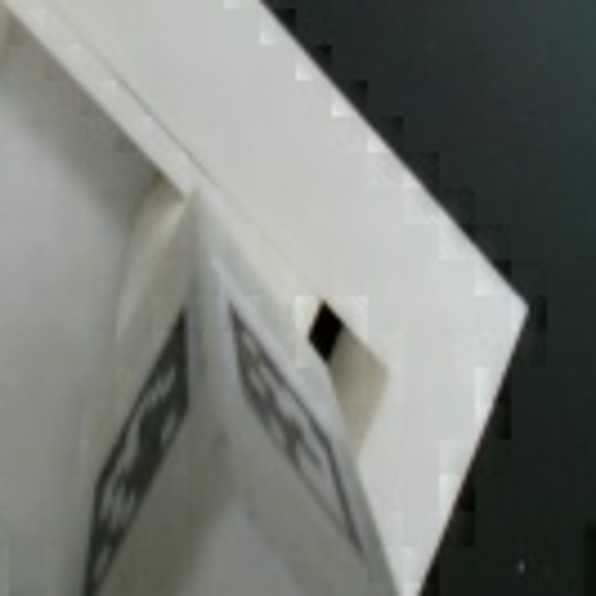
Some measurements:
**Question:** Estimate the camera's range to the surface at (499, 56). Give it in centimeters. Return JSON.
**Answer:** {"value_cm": 16.7}

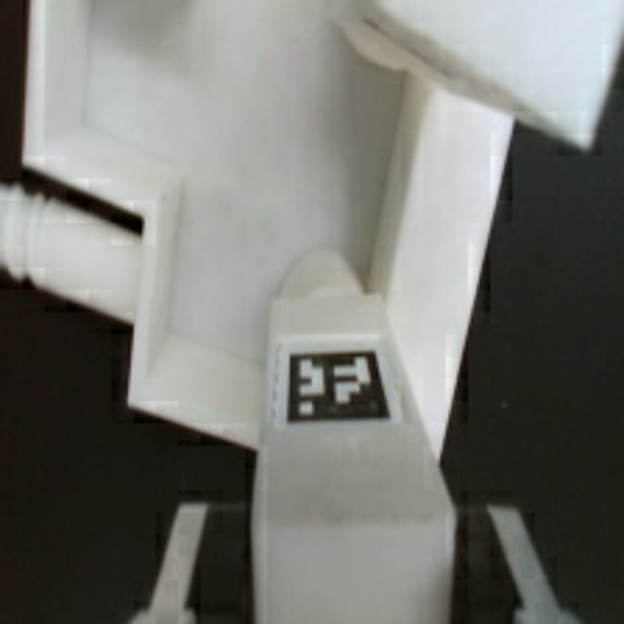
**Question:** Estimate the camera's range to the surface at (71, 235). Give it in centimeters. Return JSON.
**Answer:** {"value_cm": 12.7}

